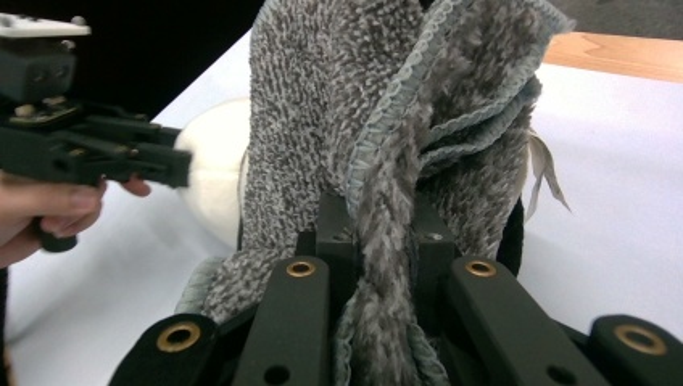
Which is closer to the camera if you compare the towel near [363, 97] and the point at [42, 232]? The towel near [363, 97] is closer to the camera.
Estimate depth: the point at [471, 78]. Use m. Depth: 0.090 metres.
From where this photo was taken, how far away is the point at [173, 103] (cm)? Looks like 50.9 centimetres.
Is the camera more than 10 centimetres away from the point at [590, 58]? Yes.
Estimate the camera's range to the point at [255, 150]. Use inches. It's 5.1 inches away.
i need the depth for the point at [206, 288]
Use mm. Depth: 99 millimetres.
